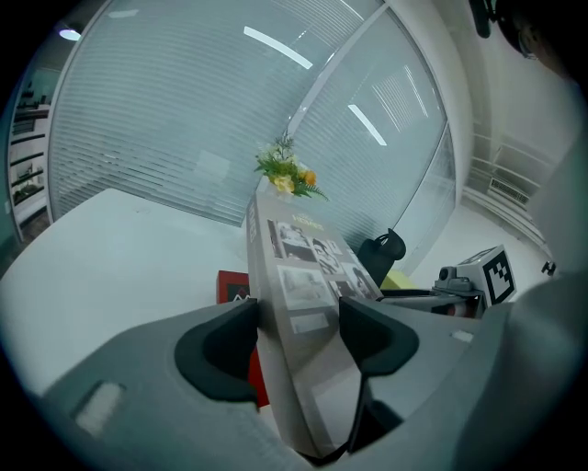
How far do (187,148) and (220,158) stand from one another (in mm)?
114

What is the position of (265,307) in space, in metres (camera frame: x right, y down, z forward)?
(-0.018, 0.047, 0.080)

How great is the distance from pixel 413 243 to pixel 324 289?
1.969 metres

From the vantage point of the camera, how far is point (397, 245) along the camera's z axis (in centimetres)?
82.7

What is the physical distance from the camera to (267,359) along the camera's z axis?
0.224ft

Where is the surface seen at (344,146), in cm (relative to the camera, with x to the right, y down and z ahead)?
(21.9, -38.2, 53.3)

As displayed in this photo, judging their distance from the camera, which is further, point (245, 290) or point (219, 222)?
point (219, 222)

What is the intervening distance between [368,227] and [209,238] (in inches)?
36.32

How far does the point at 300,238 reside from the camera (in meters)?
0.127

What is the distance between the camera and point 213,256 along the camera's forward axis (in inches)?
13.33

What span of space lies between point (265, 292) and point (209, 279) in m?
0.267

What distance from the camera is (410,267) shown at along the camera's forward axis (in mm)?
1888

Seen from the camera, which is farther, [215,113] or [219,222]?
[219,222]

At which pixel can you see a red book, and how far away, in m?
[232,287], 0.247 m

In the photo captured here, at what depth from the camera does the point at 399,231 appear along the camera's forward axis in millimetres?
1091

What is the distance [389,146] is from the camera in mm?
603

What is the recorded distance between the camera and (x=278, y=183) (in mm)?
302

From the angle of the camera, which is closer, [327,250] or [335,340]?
[335,340]
